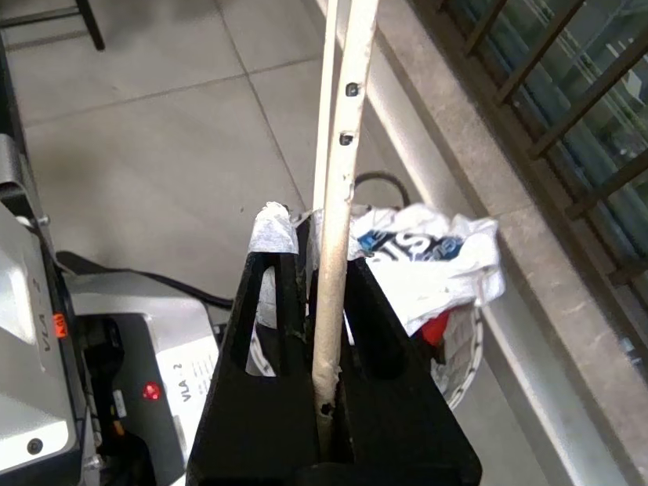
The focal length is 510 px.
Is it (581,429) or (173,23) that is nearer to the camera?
(581,429)

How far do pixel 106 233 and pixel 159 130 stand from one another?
0.311 m

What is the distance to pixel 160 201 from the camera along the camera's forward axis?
119.0 cm

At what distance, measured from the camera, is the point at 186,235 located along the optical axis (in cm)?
116.4

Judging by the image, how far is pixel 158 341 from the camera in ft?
2.662

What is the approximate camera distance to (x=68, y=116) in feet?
4.092

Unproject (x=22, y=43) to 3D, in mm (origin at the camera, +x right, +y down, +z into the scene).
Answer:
(-839, -557, 1319)

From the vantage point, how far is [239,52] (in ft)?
4.618

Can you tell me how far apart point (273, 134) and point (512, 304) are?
69.2cm

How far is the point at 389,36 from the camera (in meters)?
1.132

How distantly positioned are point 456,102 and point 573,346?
51.0 centimetres

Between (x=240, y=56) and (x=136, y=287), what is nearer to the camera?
(x=136, y=287)

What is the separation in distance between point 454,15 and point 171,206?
74.7 cm

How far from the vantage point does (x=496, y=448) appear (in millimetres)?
1083

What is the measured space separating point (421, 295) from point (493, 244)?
0.120m

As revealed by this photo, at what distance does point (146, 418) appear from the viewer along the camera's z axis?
2.539ft

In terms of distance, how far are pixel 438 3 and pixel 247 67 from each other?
1.760ft

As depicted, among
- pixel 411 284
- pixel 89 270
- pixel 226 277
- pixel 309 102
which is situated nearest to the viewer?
pixel 411 284

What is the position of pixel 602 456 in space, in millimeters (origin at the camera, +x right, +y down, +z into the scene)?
(466, 362, 927)

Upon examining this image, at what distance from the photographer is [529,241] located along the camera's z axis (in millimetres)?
967

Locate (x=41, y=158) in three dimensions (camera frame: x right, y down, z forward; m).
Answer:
(-0.703, -0.210, 1.190)

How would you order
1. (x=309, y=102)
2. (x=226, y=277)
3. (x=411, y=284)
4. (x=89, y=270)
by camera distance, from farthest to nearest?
(x=309, y=102), (x=226, y=277), (x=89, y=270), (x=411, y=284)

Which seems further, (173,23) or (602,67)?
(173,23)
